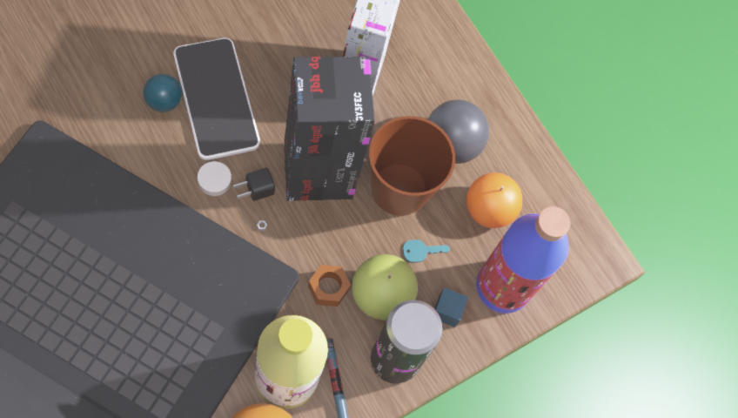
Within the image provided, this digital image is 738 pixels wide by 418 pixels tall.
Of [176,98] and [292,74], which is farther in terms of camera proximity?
[176,98]

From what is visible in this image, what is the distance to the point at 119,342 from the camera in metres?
1.09

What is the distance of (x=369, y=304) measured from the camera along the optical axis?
1098 millimetres

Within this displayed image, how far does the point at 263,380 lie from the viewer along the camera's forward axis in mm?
1026

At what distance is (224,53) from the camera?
1228 mm

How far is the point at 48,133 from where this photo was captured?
1.16 meters

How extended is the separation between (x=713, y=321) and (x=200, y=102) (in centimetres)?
113.2

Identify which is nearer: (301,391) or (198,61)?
(301,391)

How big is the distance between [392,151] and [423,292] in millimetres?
159

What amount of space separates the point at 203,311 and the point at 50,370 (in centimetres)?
16.1

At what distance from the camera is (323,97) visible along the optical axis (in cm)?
101.0

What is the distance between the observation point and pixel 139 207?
114.3 centimetres

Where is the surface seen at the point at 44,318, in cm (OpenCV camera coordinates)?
(-32.9, 11.1, 108.7)

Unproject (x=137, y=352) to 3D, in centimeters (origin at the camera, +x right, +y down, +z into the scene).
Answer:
(-23.4, 14.5, 108.5)

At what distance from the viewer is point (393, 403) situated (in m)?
1.11

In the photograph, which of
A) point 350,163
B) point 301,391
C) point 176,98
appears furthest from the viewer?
point 176,98

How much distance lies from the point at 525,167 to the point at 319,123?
32.2 cm

